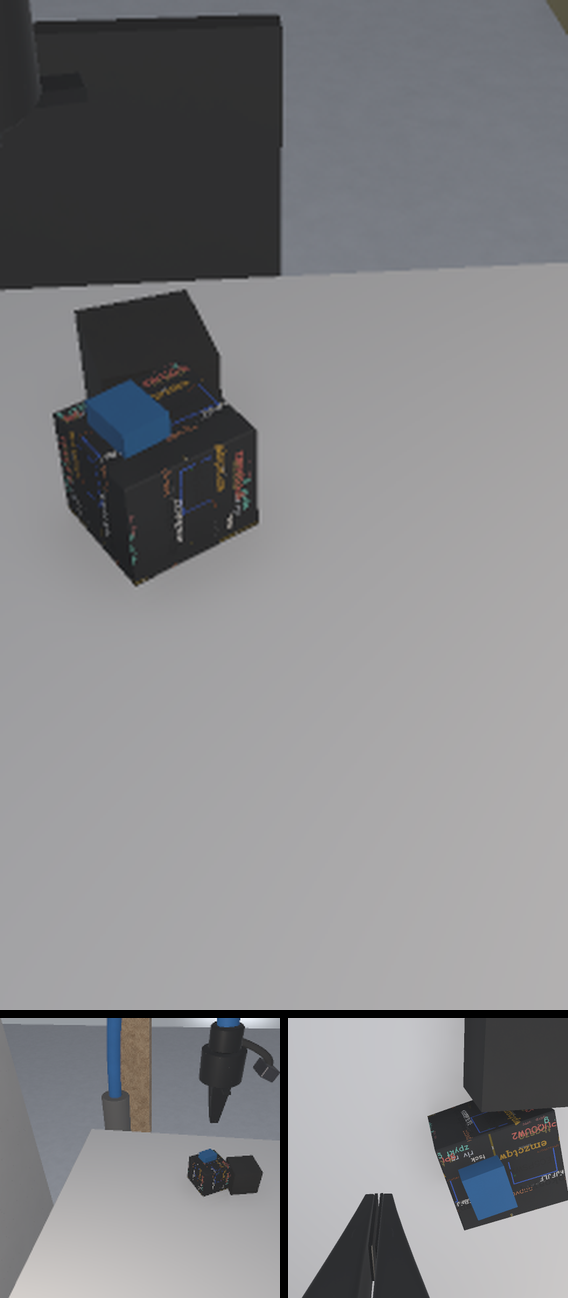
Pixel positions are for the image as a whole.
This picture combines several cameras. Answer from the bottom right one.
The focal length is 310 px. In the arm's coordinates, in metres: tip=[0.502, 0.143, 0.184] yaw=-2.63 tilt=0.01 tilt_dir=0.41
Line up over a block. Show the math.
Block: at (488, 1187)
Spot straight below the gripper: (390, 1117)
Offset right in the picture ≈ 0.058 m
Offset up in the picture ≈ -0.015 m
Picture right, in the arm's axes = (cos(yaw), sin(yaw)) = (cos(-2.63), sin(-2.63)) = (-0.872, -0.490)
Picture up, in the arm's axes = (-sin(yaw), cos(yaw)) = (0.490, -0.872)
Move = offset right × picture right + offset up × picture up = 0.058 × (-0.872, -0.490) + (-0.015) × (0.490, -0.872) = (-0.058, -0.015) m
New position = tip + move = (0.502, 0.143) + (-0.058, -0.015) = (0.444, 0.128) m
Length of the move = √((-0.058)² + (-0.015)²) = 0.060 m
Lined up before moving (within 0.02 m)? 0.060 ≥ 0.02, so no
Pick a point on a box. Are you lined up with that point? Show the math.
Box: at (512, 1144)
Spot straight below the gripper: (390, 1117)
Offset right in the picture ≈ 0.072 m
Offset up in the picture ≈ 0.004 m
Picture right, in the arm's axes = (cos(yaw), sin(yaw)) = (cos(-2.63), sin(-2.63)) = (-0.872, -0.490)
Picture up, in the arm's axes = (-sin(yaw), cos(yaw)) = (0.490, -0.872)
Move = offset right × picture right + offset up × picture up = 0.072 × (-0.872, -0.490) + 0.004 × (0.490, -0.872) = (-0.061, -0.039) m
New position = tip + move = (0.502, 0.143) + (-0.061, -0.039) = (0.441, 0.104) m
Length of the move = √((-0.061)² + (-0.039)²) = 0.072 m
Lined up (within 0.02 m)? 0.072 ≥ 0.02, so no
